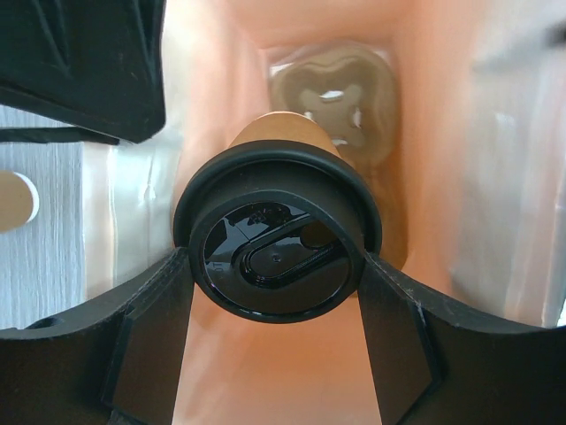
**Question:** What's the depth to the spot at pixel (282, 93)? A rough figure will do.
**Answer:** Approximately 285 mm.

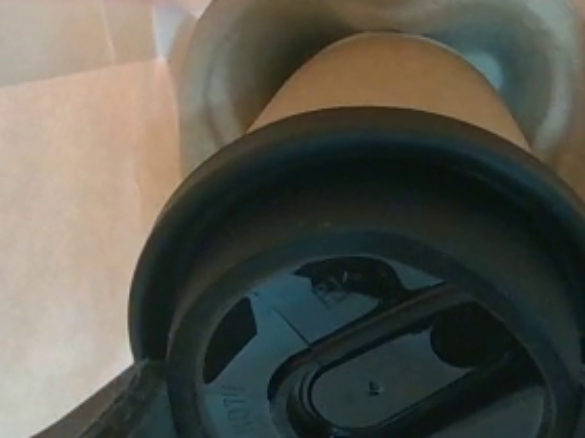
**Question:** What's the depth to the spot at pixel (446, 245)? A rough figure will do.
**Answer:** Approximately 117 mm.

